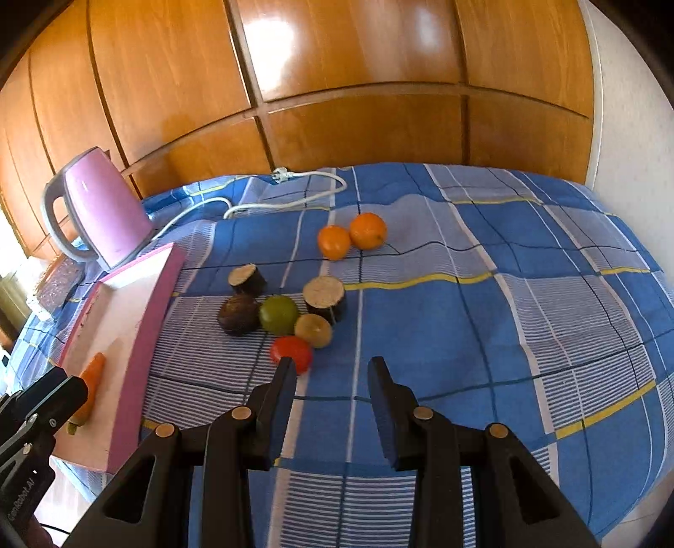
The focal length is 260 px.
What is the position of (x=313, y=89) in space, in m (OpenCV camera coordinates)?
(-0.032, -0.365, 0.355)

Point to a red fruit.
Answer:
(291, 352)

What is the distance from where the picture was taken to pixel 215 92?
34.9cm

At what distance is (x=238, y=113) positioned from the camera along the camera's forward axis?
390 mm

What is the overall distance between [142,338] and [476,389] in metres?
0.279

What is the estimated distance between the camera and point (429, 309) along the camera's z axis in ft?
0.666

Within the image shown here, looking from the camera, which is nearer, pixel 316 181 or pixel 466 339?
pixel 466 339

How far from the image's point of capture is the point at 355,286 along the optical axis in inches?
9.44

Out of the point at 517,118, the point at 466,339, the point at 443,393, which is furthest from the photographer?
the point at 517,118

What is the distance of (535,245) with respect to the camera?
0.231 meters

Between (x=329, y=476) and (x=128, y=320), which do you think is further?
(x=128, y=320)

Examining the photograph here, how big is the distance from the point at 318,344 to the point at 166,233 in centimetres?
40.7

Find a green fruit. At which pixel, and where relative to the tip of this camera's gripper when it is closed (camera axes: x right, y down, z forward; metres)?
(278, 314), offset (-0.042, -0.020, 0.067)

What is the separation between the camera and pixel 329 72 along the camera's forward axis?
33.0cm

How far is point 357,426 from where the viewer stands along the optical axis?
0.477 feet

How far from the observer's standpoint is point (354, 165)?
18.19 inches

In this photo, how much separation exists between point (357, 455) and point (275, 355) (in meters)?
0.087

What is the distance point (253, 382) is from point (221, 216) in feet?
1.016

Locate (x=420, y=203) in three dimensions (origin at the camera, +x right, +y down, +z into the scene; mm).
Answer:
(117, -118, 312)
